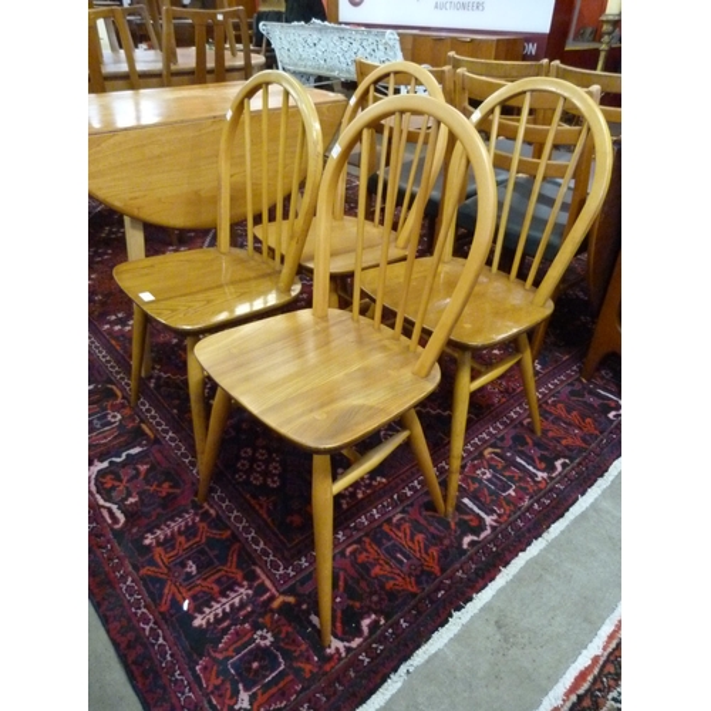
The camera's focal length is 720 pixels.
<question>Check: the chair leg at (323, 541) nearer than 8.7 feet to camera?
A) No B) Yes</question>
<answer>B</answer>
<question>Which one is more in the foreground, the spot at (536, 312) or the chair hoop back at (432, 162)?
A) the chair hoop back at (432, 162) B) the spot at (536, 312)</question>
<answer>A</answer>
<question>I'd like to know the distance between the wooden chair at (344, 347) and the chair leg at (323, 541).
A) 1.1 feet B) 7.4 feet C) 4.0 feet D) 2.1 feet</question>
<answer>A</answer>
